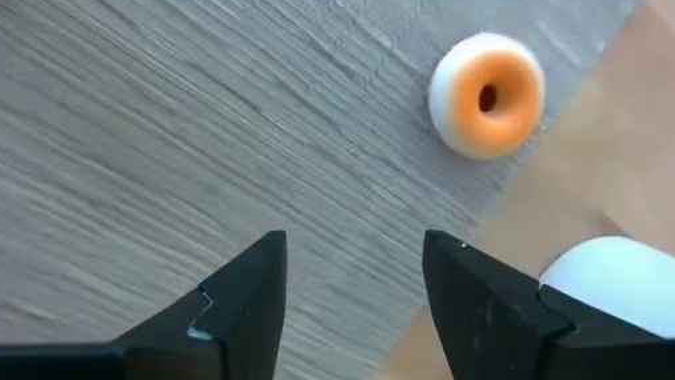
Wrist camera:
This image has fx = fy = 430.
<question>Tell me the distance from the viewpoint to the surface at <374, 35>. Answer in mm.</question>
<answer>170 millimeters.</answer>
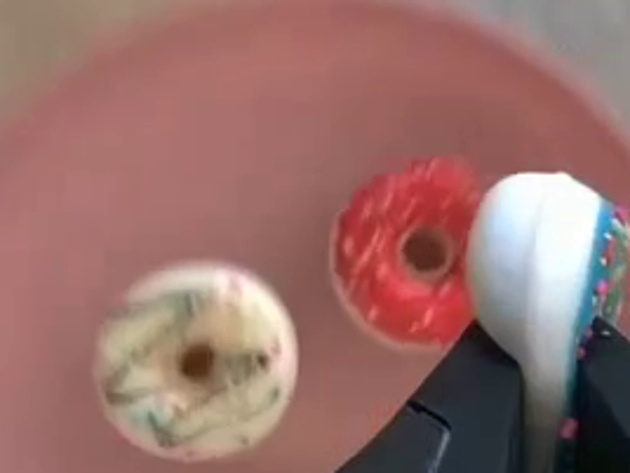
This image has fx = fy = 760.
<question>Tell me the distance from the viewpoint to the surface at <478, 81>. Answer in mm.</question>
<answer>198 millimeters.</answer>
